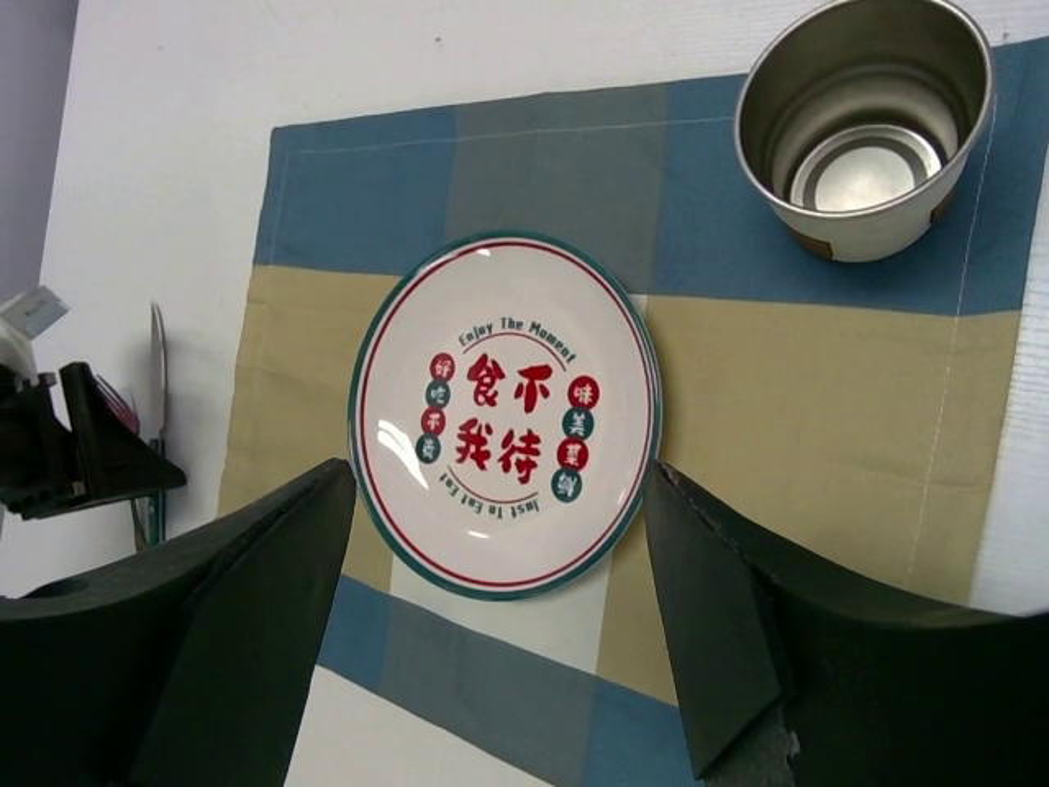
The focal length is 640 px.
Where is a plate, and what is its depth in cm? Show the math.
Position in the image: (508, 394)
Opposite edges: (505, 235), (505, 599)
Size in the image = 599 - 235 = 364 px
True size ≈ 19.7 cm
Distance from the camera = focal length × true size / size in the image = 640 × 19.7 / 364 = 34.6 cm
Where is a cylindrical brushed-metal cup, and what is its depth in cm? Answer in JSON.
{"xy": [864, 107], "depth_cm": 26.8}
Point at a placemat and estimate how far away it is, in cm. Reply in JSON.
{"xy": [836, 392], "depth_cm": 28.3}
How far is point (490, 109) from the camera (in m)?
0.388
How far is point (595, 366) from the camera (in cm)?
33.7
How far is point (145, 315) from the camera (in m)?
0.566
